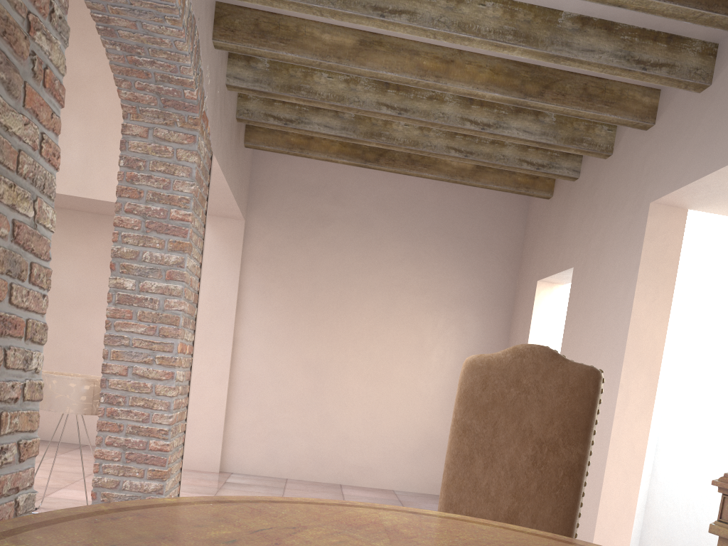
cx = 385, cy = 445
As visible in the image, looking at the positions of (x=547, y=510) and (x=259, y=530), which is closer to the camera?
(x=259, y=530)

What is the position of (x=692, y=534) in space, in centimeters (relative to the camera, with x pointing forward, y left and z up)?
(774, -368, -108)

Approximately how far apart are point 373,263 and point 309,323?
0.80 m

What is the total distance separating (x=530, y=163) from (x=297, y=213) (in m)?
2.10

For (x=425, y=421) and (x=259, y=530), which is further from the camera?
(x=425, y=421)

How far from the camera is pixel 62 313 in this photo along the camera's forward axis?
625 centimetres

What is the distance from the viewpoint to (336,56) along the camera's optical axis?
3.50m

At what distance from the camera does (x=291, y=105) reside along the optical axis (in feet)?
14.8

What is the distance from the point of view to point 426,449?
6.12m

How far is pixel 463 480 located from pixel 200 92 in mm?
2532

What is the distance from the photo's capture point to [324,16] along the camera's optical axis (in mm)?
3048

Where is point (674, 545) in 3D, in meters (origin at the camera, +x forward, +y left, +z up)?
(8.07, -3.61, -1.26)

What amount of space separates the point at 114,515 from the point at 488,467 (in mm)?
1249

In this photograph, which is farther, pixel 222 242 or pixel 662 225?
pixel 222 242

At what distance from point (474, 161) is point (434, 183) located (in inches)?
45.7

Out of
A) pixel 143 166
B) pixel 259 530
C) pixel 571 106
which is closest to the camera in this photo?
pixel 259 530

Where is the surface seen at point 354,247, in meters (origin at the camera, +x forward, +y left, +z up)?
(5.82, 0.28, 1.79)

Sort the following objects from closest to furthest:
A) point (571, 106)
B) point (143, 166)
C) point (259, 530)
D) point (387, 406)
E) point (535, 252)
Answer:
point (259, 530) → point (143, 166) → point (571, 106) → point (535, 252) → point (387, 406)

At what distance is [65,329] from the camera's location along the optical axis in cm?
627

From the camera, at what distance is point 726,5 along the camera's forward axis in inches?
104

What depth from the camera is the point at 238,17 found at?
3.42 m

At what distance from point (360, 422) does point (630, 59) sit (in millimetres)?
3618

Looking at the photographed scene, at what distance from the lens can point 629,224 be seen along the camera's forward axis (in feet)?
12.8
